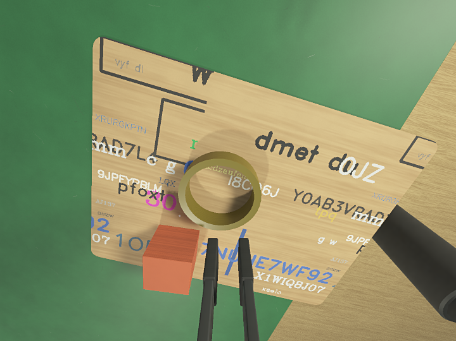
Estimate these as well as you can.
Question: Please report the distance between the lens and the block @ (170,259). Answer in cm. Digits only.
Answer: 21.9

Question: I want to know how far pixel (79,315) is from the block @ (170,259). Answer in cm. Digits only.
Answer: 29.1

Question: Does pixel (122,61) appear deeper in the image than pixel (263,181)? (Y/N)
Answer: N

Question: Does pixel (407,176) sit beyond the 15 cm mark from the camera? (Y/N)
Answer: Y

Question: Of the two, pixel (79,315) and pixel (278,108), which one is farther back?
Answer: pixel (79,315)

Question: What is the depth value of pixel (396,65)? Answer in cm. Digits only.
Answer: 18.6

